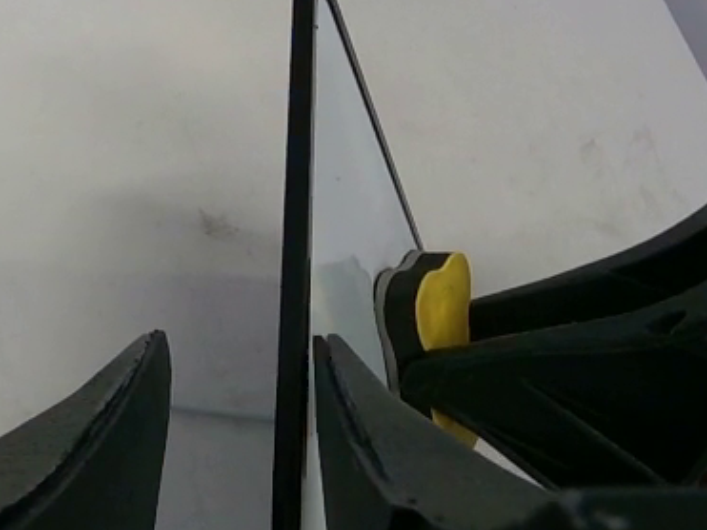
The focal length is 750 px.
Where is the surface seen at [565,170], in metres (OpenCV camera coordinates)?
(0.147, -0.066, 0.547)

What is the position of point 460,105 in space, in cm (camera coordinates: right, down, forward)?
(6.7, -10.2, 49.2)

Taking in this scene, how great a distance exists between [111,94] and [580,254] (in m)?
0.333

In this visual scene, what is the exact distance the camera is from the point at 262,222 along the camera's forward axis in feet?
1.169

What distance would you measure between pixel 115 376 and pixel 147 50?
26.7 centimetres

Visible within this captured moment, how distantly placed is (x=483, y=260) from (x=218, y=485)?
22.2 centimetres

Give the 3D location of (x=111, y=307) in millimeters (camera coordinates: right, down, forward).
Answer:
(-97, 17, 292)

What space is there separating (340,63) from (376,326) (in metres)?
0.080

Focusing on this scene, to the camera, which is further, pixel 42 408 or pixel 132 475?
pixel 42 408

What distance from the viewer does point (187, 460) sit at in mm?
291

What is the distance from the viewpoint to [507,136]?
51.5 centimetres

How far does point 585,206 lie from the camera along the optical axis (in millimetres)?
546

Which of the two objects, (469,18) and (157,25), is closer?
(157,25)

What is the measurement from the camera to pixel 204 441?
0.299 metres

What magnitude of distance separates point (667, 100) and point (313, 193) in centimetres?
60.8

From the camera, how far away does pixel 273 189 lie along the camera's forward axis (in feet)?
1.207

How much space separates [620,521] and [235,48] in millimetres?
376

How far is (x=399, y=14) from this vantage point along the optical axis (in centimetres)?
48.4

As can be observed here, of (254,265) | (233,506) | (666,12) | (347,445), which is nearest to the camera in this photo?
(347,445)

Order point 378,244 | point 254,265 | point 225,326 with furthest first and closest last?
point 254,265 → point 225,326 → point 378,244

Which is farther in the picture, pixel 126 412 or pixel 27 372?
pixel 27 372

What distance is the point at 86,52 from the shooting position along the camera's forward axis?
324mm

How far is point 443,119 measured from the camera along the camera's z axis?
0.475 m
